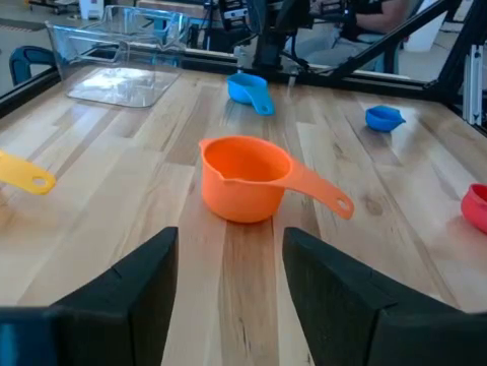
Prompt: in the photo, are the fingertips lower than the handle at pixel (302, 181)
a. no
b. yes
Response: b. yes

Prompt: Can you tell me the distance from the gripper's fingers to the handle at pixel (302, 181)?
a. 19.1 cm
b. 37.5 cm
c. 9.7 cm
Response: a. 19.1 cm

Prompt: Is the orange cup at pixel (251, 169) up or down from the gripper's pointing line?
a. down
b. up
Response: a. down

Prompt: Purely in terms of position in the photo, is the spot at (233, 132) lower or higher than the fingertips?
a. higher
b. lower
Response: a. higher

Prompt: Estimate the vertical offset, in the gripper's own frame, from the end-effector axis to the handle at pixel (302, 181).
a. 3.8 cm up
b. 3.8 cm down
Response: b. 3.8 cm down

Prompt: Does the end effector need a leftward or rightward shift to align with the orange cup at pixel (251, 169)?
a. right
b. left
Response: a. right

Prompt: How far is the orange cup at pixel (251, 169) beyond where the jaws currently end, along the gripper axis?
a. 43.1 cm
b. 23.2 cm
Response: b. 23.2 cm

